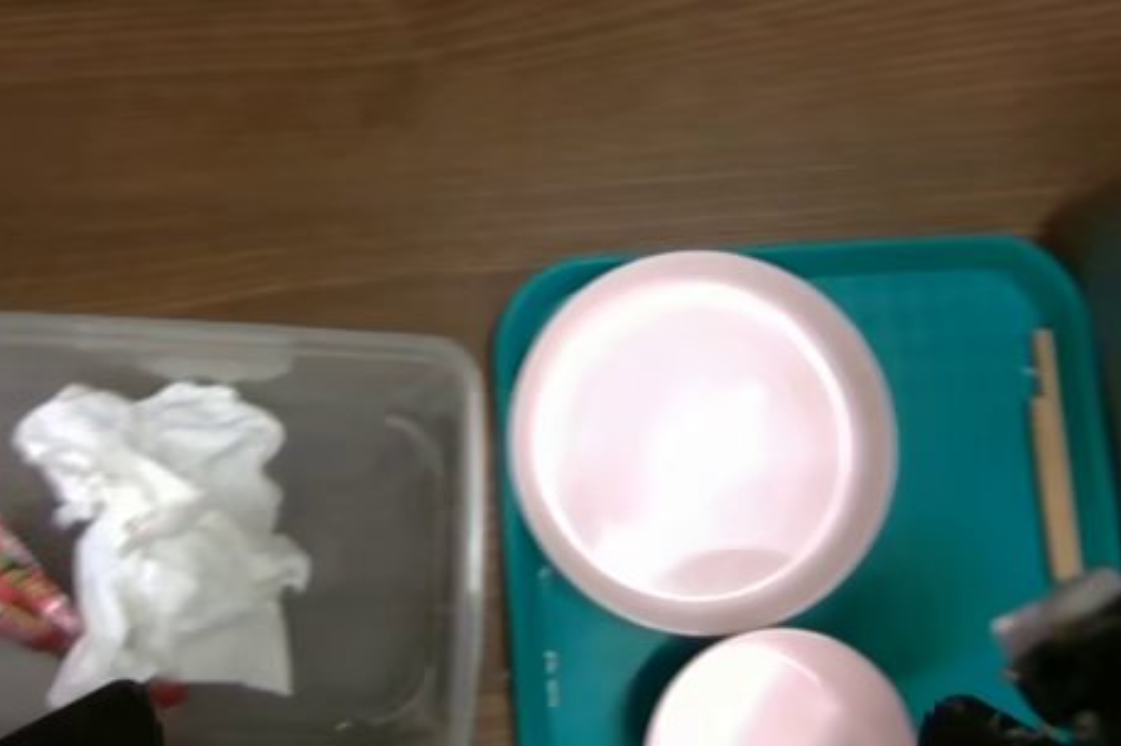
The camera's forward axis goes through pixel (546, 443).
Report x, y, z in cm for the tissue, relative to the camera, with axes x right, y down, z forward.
(-16.4, 0.9, 33.3)
